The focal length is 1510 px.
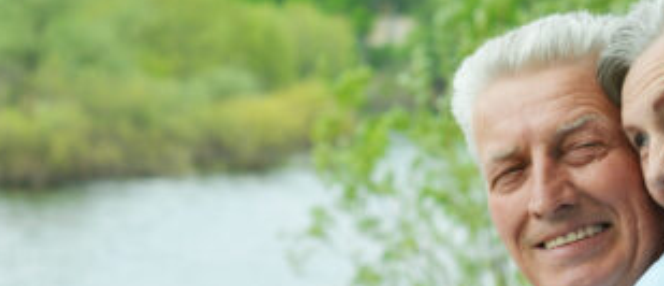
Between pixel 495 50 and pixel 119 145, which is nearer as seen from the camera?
pixel 495 50

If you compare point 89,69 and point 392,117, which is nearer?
point 392,117

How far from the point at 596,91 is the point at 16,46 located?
26.6 m

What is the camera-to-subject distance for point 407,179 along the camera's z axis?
19.5ft

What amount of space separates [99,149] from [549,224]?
982 inches

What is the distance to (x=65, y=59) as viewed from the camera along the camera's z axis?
2756 centimetres

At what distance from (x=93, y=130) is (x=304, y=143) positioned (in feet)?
17.9

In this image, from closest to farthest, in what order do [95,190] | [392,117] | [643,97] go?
[643,97], [392,117], [95,190]

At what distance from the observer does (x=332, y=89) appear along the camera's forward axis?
18.8 ft

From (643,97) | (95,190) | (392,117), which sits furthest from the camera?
(95,190)

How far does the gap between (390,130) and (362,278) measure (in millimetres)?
583

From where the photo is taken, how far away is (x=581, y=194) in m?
1.55

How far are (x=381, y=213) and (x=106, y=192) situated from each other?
62.9ft

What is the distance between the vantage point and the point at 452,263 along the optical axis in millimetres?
6342

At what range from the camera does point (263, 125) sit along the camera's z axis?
28.8m

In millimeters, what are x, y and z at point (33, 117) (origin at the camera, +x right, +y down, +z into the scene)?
(-5199, -450, 26253)

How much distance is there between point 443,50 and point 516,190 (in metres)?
4.34

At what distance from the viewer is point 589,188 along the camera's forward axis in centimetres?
155

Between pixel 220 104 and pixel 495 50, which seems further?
pixel 220 104

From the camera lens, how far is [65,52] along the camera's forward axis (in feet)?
90.4

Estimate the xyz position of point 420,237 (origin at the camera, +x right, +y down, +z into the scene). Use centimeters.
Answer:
(35, 37, 594)

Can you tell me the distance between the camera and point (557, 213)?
1.57 meters

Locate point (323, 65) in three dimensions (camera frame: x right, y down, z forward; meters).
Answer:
(-0.04, -0.32, 6.32)
